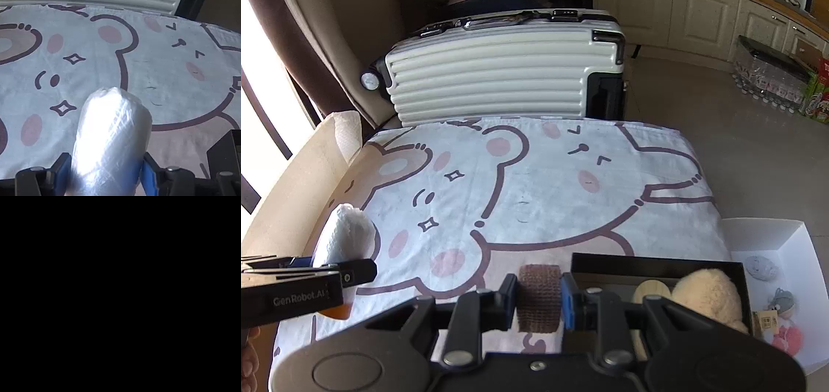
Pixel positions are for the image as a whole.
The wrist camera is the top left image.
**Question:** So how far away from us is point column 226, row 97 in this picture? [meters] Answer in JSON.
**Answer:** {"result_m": 0.403}

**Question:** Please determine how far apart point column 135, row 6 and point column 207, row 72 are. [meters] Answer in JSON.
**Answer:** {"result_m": 0.220}

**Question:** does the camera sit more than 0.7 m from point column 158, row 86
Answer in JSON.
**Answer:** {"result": false}

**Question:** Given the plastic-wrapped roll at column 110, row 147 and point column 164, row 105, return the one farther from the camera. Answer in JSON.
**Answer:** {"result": "point column 164, row 105"}

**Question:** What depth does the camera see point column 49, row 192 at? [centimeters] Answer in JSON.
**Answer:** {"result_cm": 9.0}

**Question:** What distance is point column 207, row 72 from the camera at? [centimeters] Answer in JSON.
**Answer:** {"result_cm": 43.4}

